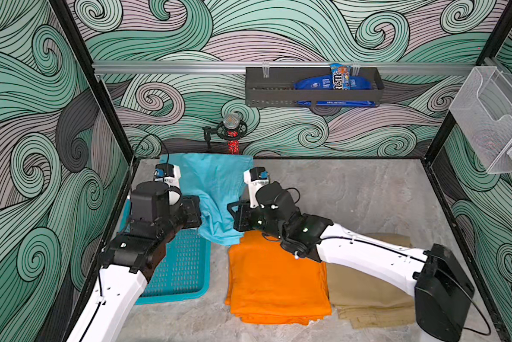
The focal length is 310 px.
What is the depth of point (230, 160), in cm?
88.6
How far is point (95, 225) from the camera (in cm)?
103.0
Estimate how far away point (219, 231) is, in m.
0.79
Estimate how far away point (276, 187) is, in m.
0.63
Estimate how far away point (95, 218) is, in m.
1.03
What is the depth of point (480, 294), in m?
0.90
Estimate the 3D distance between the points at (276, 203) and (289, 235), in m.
0.08
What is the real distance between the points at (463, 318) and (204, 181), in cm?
65.3
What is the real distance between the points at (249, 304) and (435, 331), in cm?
47.6
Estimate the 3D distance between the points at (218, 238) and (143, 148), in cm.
65.8
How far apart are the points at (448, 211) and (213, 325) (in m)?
0.90
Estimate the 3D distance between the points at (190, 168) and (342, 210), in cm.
53.9
